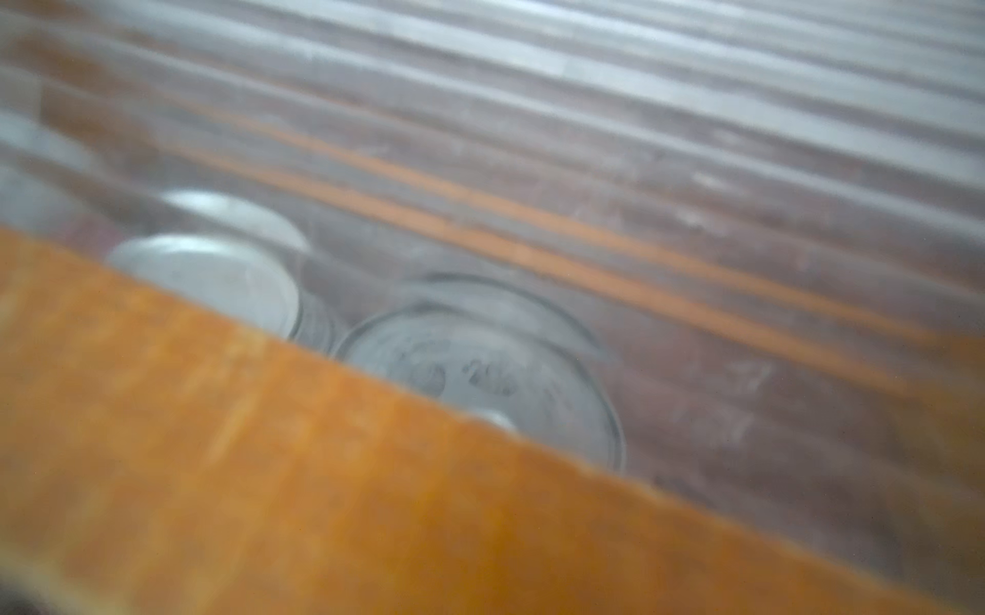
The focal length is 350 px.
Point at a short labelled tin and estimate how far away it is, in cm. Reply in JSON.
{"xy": [504, 376], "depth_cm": 18.7}
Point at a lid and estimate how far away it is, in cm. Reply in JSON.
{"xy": [231, 210], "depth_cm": 22.9}
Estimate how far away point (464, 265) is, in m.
0.213
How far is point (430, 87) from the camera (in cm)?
27.4
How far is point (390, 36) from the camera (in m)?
0.299
